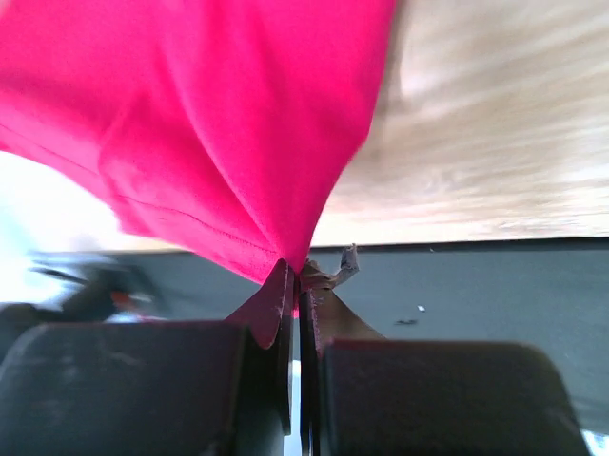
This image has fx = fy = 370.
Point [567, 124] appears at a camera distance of 11.6 cm.
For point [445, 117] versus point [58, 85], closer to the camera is point [445, 117].
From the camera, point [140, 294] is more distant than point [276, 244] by 29.3 cm.
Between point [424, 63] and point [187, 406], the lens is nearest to point [187, 406].
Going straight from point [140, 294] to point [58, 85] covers 28.3 cm.
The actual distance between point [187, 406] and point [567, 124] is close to 13.5 cm.
